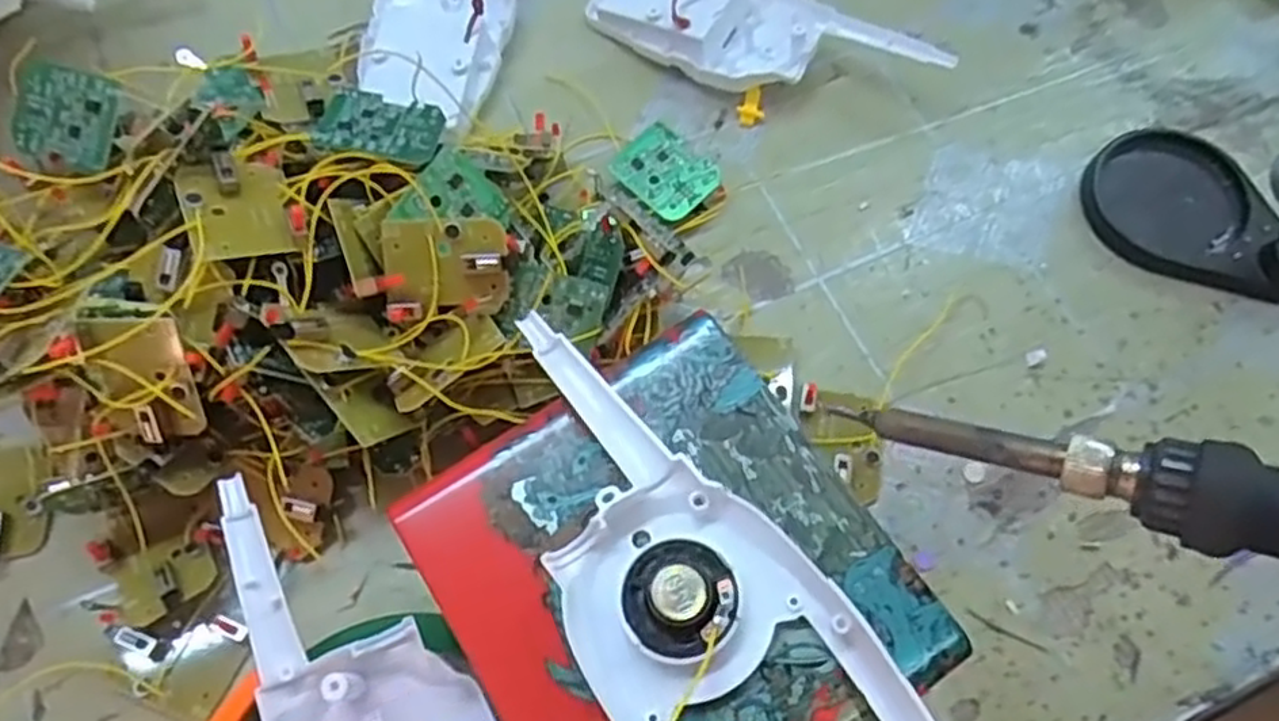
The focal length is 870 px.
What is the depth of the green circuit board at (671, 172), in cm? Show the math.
Endpoints: (629, 141), (703, 203)
True span ≈ 4.1 cm
Span in the image = √((703 - 629)² + (203 - 141)²) = 97 px
Depth = focal length × true span / span in the image = 870 × 4.1 / 97 = 36.8 cm
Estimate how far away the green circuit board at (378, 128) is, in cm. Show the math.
Endpoints: (313, 122), (441, 145)
True span ≈ 4.7 cm
Span in the image = √((441 - 313)² + (145 - 122)²) = 130 px
Depth = focal length × true span / span in the image = 870 × 4.7 / 130 = 31.5 cm
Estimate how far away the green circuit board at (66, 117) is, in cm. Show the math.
Endpoints: (65, 65), (65, 174)
True span ≈ 3.8 cm
Span in the image = 174 - 65 = 109 px
Depth = focal length × true span / span in the image = 870 × 3.8 / 109 = 30.3 cm
